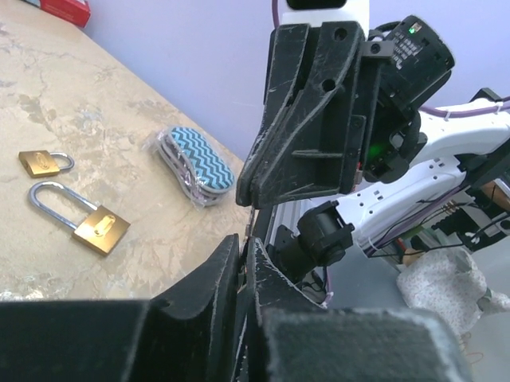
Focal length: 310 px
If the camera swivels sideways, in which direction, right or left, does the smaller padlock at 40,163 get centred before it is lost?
Left.
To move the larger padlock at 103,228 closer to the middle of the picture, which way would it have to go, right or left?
Right.
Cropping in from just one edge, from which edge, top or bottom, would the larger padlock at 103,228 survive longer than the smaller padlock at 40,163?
Top.
